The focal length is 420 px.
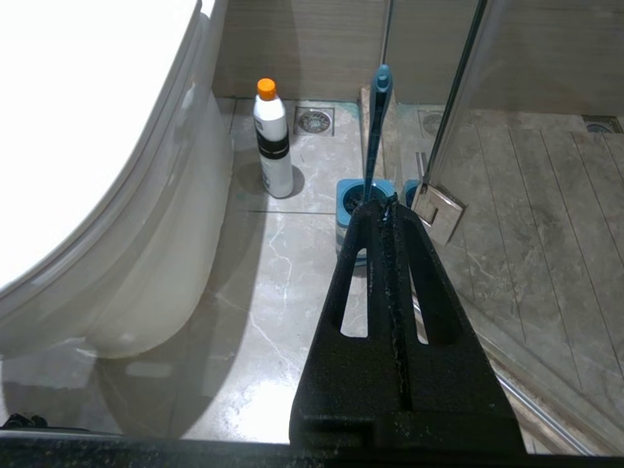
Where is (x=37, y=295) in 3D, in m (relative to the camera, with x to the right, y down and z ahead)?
(-0.231, 0.052, 0.365)

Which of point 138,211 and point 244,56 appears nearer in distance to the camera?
point 138,211

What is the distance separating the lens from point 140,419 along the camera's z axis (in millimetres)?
671

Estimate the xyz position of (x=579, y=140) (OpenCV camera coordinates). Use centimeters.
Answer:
(23.1, -8.1, 34.2)

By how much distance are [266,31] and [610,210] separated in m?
0.794

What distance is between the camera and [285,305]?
2.529ft

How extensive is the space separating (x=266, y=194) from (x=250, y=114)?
24.3cm

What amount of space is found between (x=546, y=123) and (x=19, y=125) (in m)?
0.505

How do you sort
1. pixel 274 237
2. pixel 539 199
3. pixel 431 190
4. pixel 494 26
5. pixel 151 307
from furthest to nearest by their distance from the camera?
pixel 274 237 > pixel 151 307 > pixel 431 190 > pixel 539 199 > pixel 494 26

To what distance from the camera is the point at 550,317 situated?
511mm

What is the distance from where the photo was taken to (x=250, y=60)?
3.216ft

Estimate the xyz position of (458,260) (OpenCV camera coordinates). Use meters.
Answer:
(0.200, 0.037, 0.555)

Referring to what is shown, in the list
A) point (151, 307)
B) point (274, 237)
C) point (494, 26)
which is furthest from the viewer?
point (274, 237)

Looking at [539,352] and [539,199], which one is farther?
[539,352]

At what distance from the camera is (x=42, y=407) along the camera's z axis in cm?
68.4

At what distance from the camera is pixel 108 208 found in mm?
400

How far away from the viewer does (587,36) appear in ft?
0.952

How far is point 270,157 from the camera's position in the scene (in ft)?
2.596

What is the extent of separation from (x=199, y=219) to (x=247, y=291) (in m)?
0.158

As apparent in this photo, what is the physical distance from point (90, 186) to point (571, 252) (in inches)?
18.92

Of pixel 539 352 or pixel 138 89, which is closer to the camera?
pixel 138 89

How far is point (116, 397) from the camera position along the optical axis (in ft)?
2.263

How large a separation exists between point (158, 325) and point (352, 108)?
26.97 inches
